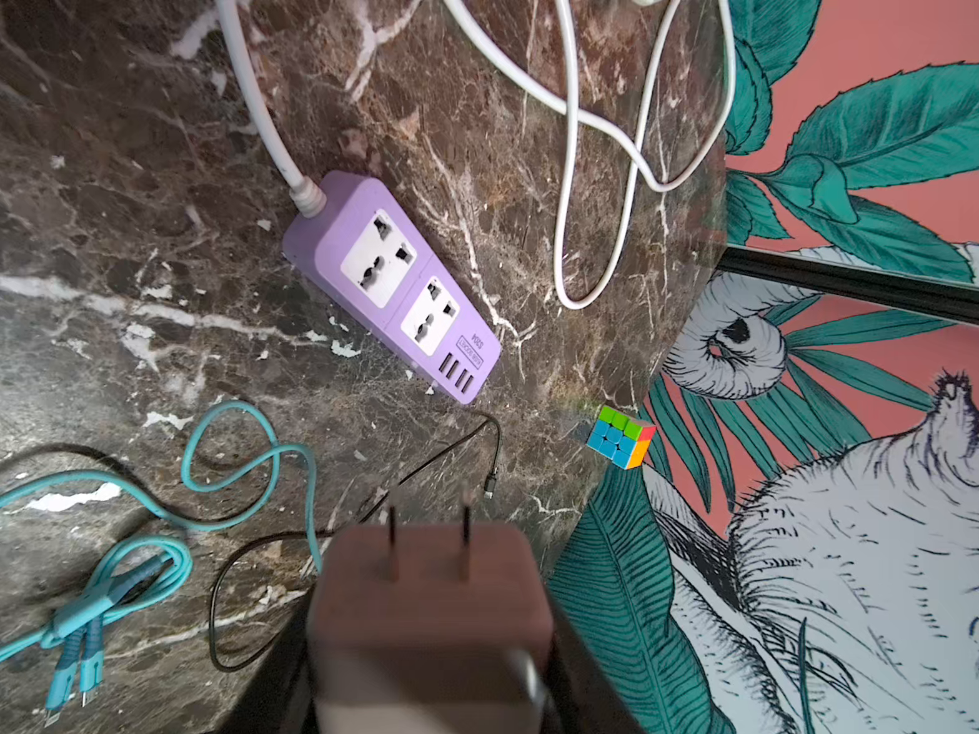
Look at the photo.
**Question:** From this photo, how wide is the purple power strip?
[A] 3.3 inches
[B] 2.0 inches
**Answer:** B

